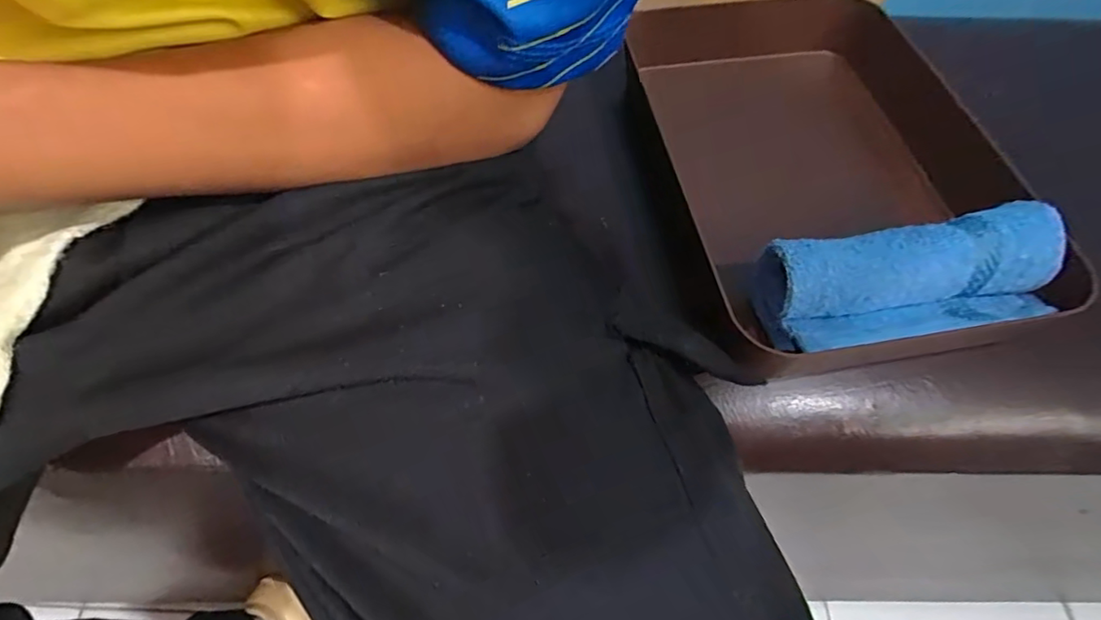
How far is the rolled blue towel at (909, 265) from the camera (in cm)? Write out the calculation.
Opposite edges: (750, 299), (1068, 248)
True size: about 16.6 cm
Size in the image = sqrt((1068 - 750)^2 + (299 - 248)^2) = 322 px
Focal length: about 590 px
Depth = focal length * true size / size in the image = 590 * 16.6 / 322 = 30.4 cm
